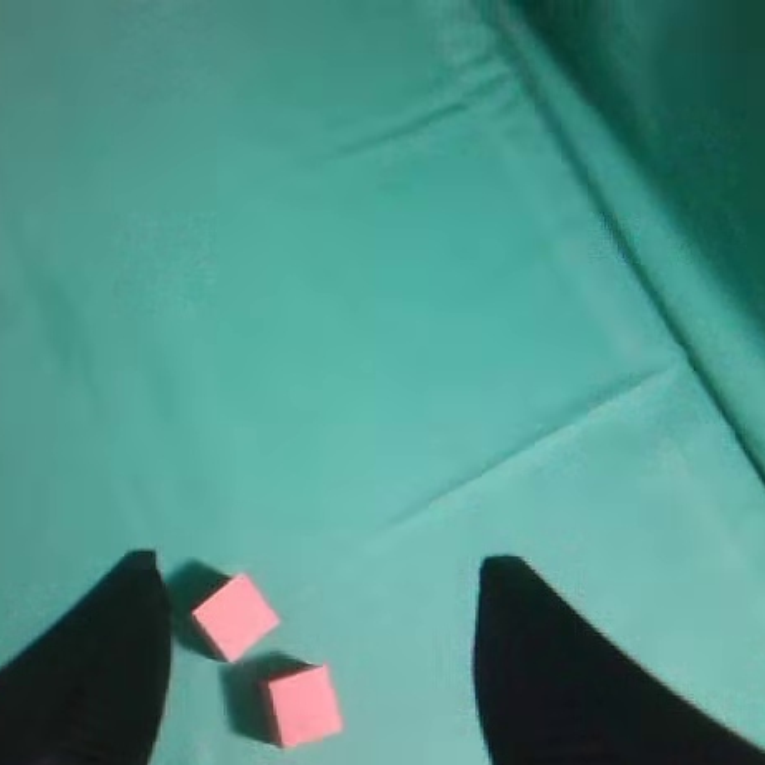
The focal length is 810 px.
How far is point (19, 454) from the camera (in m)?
0.426
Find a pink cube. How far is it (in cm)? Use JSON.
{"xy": [235, 616], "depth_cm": 39.6}
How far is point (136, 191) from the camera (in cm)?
50.4
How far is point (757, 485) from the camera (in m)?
0.549
